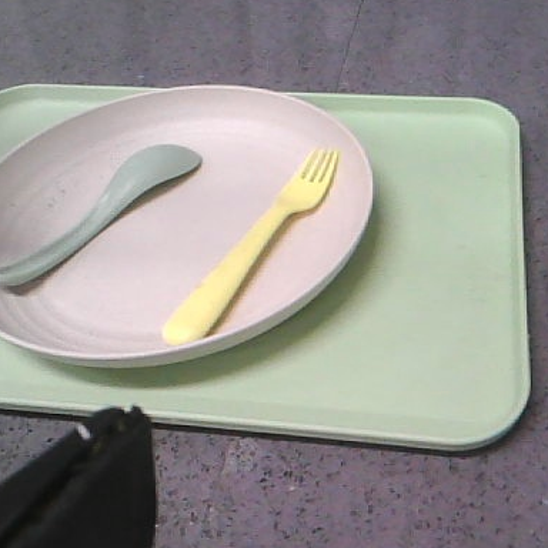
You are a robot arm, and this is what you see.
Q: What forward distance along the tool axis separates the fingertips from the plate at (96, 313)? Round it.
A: 23cm.
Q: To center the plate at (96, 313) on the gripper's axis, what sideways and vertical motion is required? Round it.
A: Move 14cm left and 8cm down.
